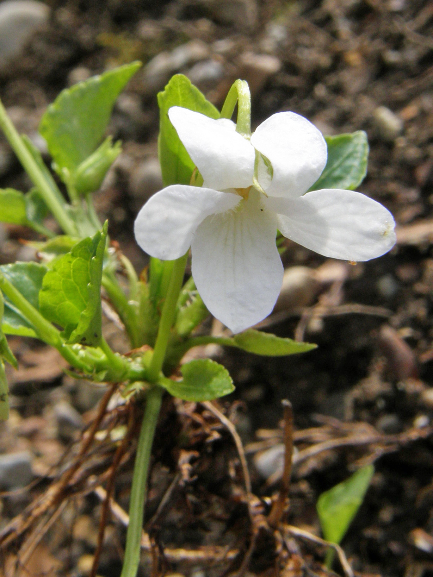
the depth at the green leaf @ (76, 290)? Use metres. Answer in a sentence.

The camera is separated from the green leaf @ (76, 290) by 0.068 m.

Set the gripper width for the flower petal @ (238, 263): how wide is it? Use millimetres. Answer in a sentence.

The flower petal @ (238, 263) measures 7 mm across.

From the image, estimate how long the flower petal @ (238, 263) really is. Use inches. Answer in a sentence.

The maximum extent of the flower petal @ (238, 263) is roughly 0.5 in.

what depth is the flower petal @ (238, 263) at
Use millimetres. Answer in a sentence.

The distance from the camera to the flower petal @ (238, 263) is 63 mm.

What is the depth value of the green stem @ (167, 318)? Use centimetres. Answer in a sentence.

The green stem @ (167, 318) appears at a camera distance of 7.2 cm.

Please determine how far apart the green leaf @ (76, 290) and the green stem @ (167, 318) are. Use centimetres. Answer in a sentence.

From the green leaf @ (76, 290) to the green stem @ (167, 318) it is 0.9 cm.

